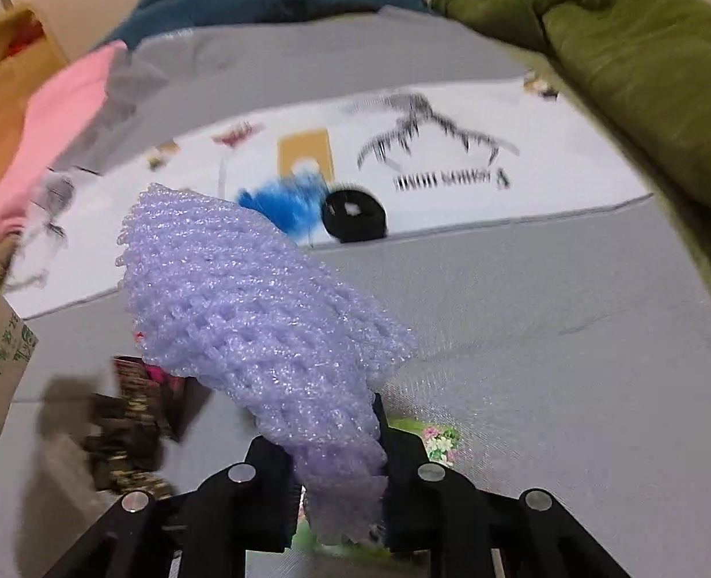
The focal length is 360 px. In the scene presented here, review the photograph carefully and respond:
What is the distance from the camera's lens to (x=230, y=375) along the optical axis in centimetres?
9.4

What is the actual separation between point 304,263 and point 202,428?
17.9cm

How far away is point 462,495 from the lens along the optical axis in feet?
0.219

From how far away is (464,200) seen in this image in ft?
1.077

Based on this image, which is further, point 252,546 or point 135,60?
point 135,60

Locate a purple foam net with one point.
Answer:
[255,313]

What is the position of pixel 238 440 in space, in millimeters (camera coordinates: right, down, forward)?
(-81, 105, 221)

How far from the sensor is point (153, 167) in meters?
0.449

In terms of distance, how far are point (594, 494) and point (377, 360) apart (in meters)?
0.183

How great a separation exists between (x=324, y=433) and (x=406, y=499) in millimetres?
25

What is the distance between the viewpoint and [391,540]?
0.208 feet

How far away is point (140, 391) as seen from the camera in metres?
0.218

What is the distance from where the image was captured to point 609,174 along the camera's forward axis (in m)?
0.317

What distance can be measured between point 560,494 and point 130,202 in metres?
0.550

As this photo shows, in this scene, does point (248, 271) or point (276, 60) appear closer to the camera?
point (248, 271)

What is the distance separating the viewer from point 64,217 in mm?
417

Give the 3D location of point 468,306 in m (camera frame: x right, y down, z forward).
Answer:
(0.086, 0.012, 0.262)

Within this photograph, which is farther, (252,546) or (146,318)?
(146,318)
